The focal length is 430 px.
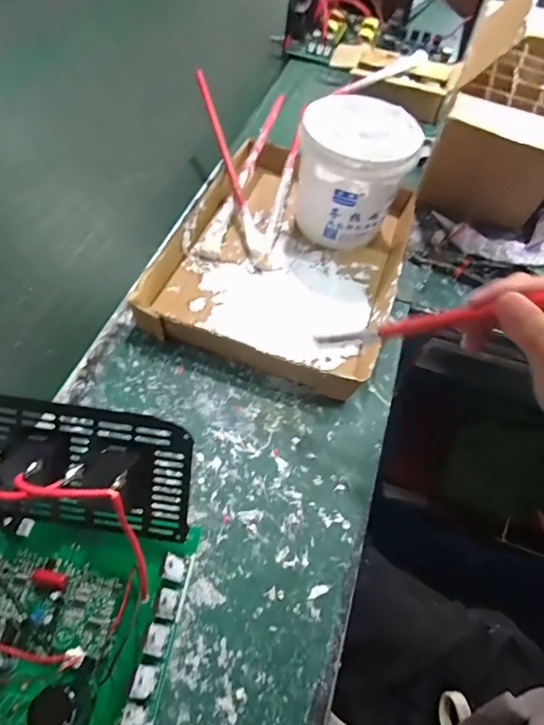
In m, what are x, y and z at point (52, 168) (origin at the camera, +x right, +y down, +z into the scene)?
(-0.866, -0.764, 1.684)

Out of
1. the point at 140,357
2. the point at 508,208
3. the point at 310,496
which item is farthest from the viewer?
the point at 508,208

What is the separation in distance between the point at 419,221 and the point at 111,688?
0.560 metres

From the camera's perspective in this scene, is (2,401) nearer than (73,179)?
Yes

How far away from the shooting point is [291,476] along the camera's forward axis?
0.356 metres

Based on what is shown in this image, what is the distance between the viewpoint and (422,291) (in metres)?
0.495

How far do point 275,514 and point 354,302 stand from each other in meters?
0.236

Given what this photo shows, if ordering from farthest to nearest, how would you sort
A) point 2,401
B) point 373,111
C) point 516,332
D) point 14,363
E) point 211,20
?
point 211,20, point 14,363, point 373,111, point 2,401, point 516,332

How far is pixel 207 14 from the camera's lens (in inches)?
64.97

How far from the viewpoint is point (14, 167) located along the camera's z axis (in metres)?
1.588

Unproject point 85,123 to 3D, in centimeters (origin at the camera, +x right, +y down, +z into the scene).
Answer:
(-74.8, -95.8, 171.2)

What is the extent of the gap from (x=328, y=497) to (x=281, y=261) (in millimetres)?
266

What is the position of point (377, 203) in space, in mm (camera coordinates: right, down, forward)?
(113, -170, 456)

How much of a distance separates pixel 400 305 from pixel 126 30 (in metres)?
1.777

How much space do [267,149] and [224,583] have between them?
512mm

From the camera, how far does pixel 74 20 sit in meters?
1.508

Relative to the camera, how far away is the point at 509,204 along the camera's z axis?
529 millimetres

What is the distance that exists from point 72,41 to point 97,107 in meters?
0.215

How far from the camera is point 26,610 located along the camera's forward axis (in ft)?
0.939

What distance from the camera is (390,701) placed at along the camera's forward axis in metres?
0.428

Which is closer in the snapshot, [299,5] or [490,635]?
[490,635]

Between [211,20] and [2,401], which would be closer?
[2,401]

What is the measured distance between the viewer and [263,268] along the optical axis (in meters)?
0.477
